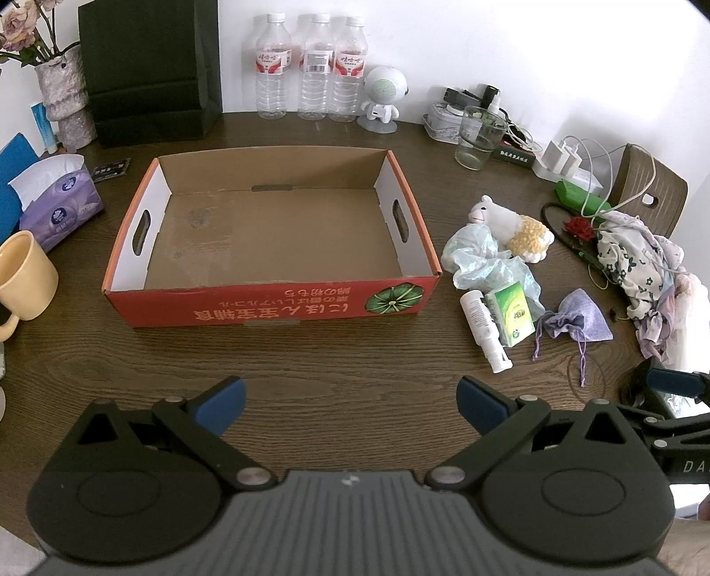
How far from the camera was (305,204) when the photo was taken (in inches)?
17.49

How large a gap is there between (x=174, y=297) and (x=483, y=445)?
28.1cm

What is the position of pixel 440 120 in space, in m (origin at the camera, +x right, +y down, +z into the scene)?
(0.171, -0.338, 0.596)

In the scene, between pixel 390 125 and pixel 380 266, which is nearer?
pixel 380 266

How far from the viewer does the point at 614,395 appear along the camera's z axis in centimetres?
33.8

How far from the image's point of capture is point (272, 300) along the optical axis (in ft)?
0.977

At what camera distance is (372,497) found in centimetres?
5.2

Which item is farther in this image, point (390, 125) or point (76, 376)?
point (390, 125)

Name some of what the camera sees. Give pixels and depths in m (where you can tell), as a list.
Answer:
- yellow mug [22,275]
- empty orange cardboard box [275,306]: 0.307 m

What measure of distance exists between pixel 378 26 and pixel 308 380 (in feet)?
2.022

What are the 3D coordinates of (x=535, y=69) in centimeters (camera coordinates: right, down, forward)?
(39.9, -48.7, 53.8)

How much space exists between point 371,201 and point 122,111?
50.2 centimetres

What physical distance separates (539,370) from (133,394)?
0.447 m

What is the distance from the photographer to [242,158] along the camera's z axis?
0.407 m

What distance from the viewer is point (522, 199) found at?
55.7cm

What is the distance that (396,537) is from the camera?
4.2 cm

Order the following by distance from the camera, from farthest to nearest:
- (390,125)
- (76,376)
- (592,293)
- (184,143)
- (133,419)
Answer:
(390,125), (184,143), (592,293), (76,376), (133,419)

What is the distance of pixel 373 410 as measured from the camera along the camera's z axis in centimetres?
29.8
